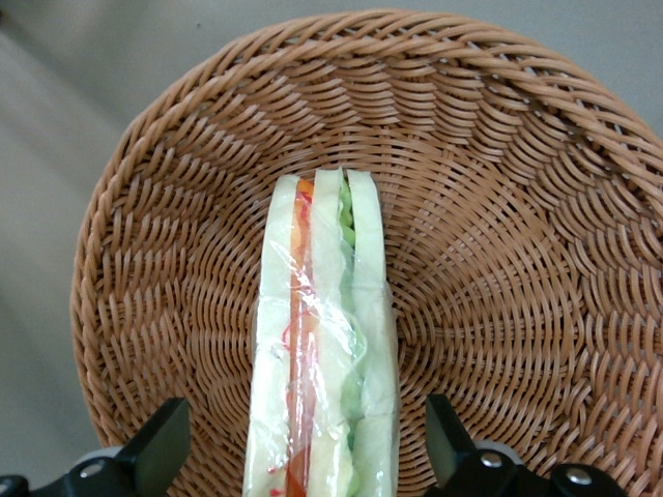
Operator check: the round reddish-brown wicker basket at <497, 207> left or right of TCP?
right
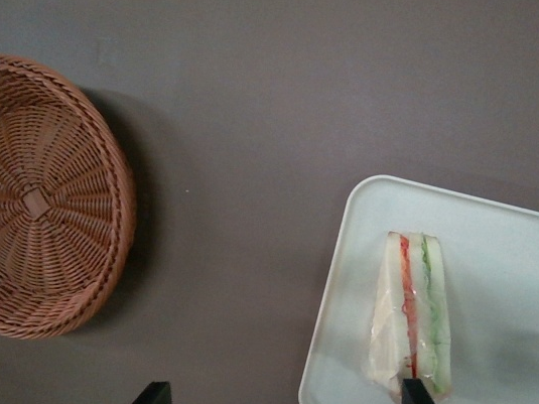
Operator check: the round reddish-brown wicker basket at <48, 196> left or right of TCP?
left
